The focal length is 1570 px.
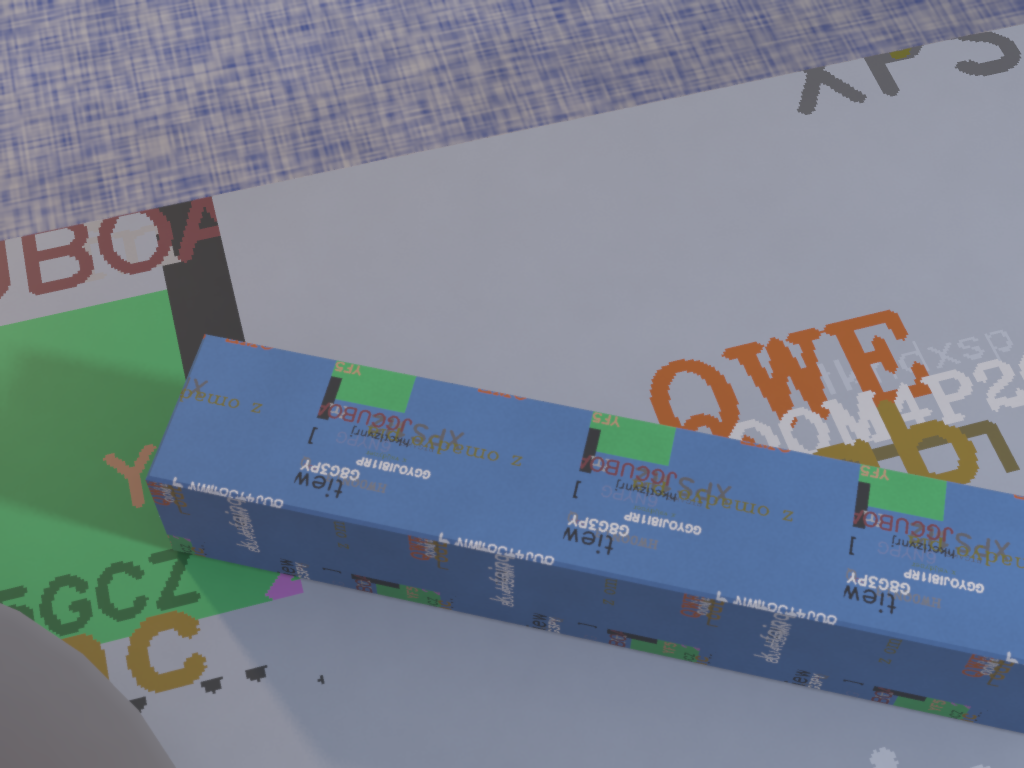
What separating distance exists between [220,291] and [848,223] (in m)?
0.17

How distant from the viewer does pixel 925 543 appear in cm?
34.1

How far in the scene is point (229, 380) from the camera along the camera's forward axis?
363mm

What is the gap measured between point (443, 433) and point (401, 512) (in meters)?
0.02

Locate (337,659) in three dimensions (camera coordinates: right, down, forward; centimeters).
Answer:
(-4.1, 6.4, 36.5)

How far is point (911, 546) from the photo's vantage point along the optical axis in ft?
1.12

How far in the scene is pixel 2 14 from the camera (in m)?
1.42

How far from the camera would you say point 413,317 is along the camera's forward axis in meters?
0.42

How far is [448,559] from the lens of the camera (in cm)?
34.8

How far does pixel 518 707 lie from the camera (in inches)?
14.12

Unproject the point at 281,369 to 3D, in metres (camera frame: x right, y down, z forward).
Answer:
(-0.053, -0.003, 0.365)

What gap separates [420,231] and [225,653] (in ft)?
0.43

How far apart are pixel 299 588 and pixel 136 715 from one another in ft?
0.18

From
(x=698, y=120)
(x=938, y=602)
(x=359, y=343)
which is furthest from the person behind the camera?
(x=698, y=120)

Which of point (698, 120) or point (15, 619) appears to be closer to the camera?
point (15, 619)

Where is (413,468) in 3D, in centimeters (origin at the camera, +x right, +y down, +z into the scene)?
(-2.2, 1.9, 35.0)

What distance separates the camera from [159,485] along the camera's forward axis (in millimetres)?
350

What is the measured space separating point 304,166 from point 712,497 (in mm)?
1028

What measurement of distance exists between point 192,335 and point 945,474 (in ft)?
0.65

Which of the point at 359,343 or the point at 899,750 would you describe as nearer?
the point at 899,750

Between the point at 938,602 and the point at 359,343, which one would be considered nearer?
the point at 938,602

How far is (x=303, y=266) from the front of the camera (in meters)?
0.43

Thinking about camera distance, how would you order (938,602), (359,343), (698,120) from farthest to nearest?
(698,120) > (359,343) > (938,602)
